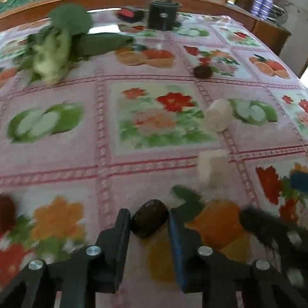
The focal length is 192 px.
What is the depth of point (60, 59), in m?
0.184
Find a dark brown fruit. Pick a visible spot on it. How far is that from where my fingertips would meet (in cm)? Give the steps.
Where the fingertips would meet: at (147, 214), depth ≈ 13.1 cm
Dark brown fruit: at (149, 222), depth ≈ 11.3 cm
Ahead = object depth - fingertip depth = 11.3 - 13.1 = -1.8 cm
Right of the fingertips ≈ 0.1 cm
Down from the fingertips ≈ 0.0 cm
Distance = sqrt(ahead^2 + right^2 + down^2) = sqrt((-1.8)^2 + 0.1^2 + 0.0^2) = 1.8 cm
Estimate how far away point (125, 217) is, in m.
0.108
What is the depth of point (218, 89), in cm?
22.4
